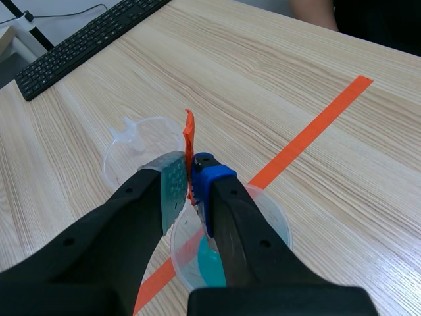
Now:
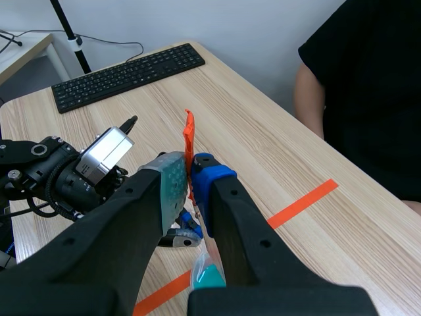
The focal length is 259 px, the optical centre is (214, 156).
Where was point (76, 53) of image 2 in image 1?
[32, 33]
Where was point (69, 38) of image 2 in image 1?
[17, 16]
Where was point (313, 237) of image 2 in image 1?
[351, 156]
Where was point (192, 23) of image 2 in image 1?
out of view
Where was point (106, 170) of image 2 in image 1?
out of view
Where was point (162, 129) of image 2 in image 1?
[136, 82]
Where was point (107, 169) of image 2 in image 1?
out of view
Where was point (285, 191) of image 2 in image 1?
[299, 108]
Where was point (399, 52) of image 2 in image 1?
out of view
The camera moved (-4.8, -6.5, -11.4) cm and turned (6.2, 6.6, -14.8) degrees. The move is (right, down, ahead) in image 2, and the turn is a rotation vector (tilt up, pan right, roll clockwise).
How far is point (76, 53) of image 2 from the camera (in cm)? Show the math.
In image 1: (32, 33)
Lens distortion: small
Corrected for the turn = (32, 33) rotated by (-6.2, -6.6, 14.8) degrees = (32, 11)
Disparity in x = 32 − 76 = -44 px
Pixels from centre = 32 − 214 = -182 px
Depth = (focal length × move right − pixels from centre × move ahead) ÷ disparity = (259 × (-4.8) − (-182) × (-11.4)) ÷ (-44) = (-1243.2 − 2074.8) ÷ (-44) = -3318 ÷ (-44) = 75.4 cm
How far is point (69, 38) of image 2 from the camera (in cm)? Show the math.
In image 1: (17, 16)
Lens distortion: small
Corrected for the turn = (17, 16) rotated by (-6.2, -6.6, 14.8) degrees = (22, -10)
Disparity in y = -10 − 38 = -48 px
Pixels from centre = -10 − 156 = -166 px
Depth = (focal length × move down − pixels from centre × move ahead) ÷ disparity = (259 × (-6.5) − (-166) × (-11.4)) ÷ (-48) = (-1683.5 − 1892.4) ÷ (-48) = -3575.9 ÷ (-48) = 74.5 cm
